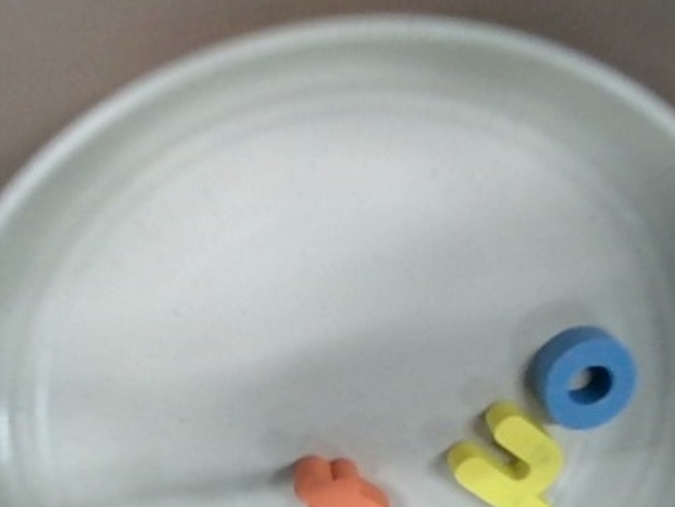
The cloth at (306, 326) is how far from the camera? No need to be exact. I don't see any cloth in this image.
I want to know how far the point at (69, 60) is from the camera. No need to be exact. I'd say 18 centimeters.
